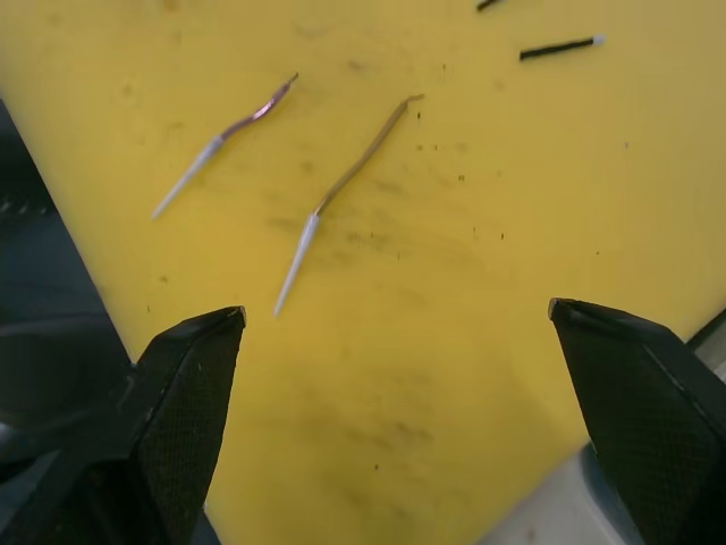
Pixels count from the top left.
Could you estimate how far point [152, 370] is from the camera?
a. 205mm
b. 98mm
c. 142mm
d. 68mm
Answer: d.
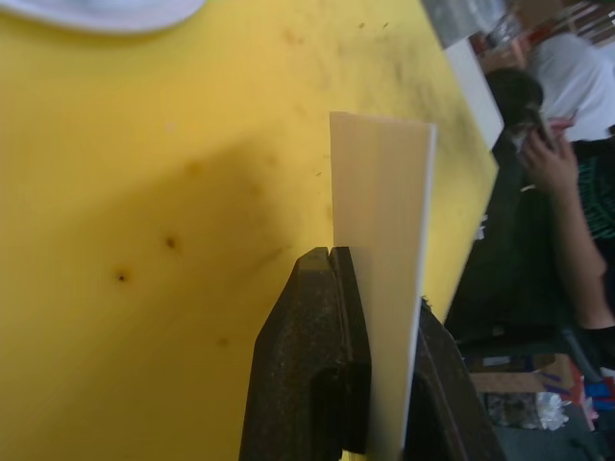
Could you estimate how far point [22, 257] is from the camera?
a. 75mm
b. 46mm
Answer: a.
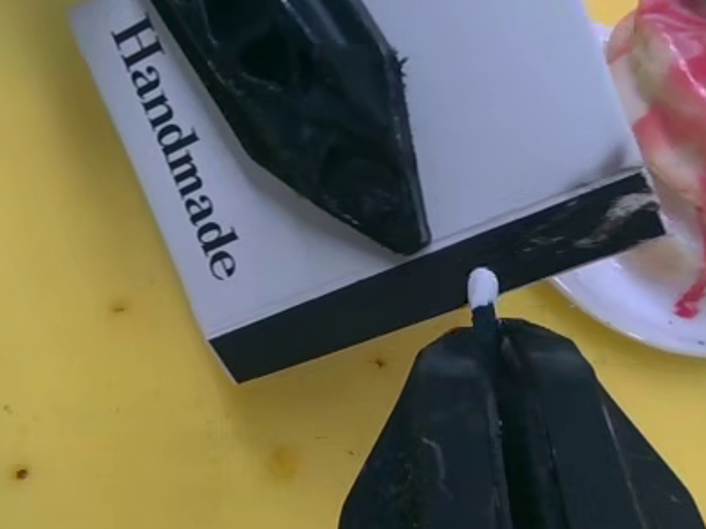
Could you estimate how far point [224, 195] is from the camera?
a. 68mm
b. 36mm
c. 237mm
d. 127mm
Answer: d.
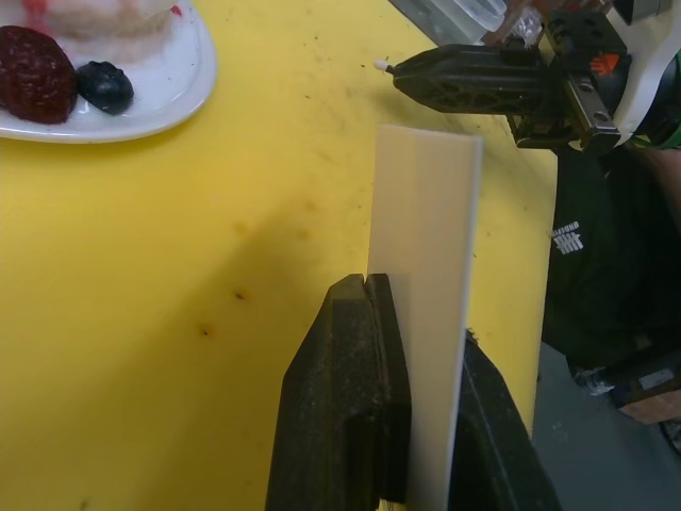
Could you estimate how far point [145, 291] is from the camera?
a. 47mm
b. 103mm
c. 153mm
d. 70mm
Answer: b.
